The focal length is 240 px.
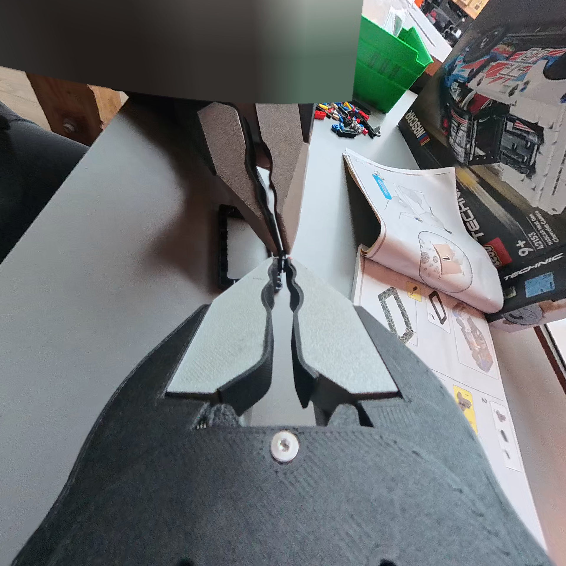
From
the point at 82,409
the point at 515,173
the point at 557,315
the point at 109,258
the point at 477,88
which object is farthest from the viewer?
the point at 477,88

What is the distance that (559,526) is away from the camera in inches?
8.30

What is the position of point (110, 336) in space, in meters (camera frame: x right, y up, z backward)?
(-0.112, -0.035, -0.154)

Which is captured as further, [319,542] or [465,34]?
[465,34]

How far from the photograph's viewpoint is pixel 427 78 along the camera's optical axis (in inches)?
25.00

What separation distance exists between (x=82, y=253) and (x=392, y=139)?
20.94 inches

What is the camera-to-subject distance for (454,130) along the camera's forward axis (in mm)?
395

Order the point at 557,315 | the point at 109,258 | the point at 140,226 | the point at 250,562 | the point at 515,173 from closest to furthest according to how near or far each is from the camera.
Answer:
1. the point at 250,562
2. the point at 109,258
3. the point at 140,226
4. the point at 557,315
5. the point at 515,173

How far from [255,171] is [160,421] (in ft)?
0.474

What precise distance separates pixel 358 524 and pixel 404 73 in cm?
63.2

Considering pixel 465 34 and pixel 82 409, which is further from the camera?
pixel 465 34

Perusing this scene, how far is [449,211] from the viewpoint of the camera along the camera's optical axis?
370 mm

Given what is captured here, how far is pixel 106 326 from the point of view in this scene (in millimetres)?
156

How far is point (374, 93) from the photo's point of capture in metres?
0.483

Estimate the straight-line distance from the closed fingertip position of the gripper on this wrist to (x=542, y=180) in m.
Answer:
0.361

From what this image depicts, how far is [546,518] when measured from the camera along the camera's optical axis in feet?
0.688

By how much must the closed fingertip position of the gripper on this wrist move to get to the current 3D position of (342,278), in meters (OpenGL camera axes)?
(0.064, -0.009, -0.100)

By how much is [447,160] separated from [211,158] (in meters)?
0.432

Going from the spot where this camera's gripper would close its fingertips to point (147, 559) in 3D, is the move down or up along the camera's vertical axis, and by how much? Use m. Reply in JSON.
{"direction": "down", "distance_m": 0.057}

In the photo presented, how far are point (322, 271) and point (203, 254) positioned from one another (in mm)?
118

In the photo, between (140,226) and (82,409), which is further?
(140,226)

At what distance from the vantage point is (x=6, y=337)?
0.136 metres

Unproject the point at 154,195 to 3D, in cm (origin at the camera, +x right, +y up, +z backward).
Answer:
(-11.7, 8.0, -21.5)

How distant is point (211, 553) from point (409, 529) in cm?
3.2

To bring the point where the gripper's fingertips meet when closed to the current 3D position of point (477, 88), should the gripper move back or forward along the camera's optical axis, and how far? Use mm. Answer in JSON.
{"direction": "forward", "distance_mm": 212}

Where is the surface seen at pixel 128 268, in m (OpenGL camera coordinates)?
(-0.116, 0.011, -0.178)

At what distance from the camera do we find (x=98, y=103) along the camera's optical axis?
2.655 feet
